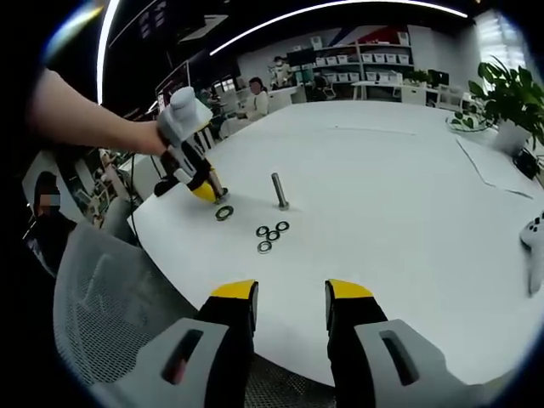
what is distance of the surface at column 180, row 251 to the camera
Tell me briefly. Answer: Somewhere near 10.1 inches.
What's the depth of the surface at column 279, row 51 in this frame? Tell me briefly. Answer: Roughly 144.8 inches from the viewpoint.
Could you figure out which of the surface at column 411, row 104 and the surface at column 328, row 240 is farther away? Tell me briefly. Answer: The surface at column 411, row 104.
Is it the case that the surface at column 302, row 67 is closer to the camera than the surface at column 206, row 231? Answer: no
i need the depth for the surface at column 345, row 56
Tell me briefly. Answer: 140.4 inches from the camera.
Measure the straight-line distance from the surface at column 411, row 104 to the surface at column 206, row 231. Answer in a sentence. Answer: I'd say 44.8 inches.
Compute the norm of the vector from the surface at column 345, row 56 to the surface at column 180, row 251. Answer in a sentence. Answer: The distance is about 222.9 inches.
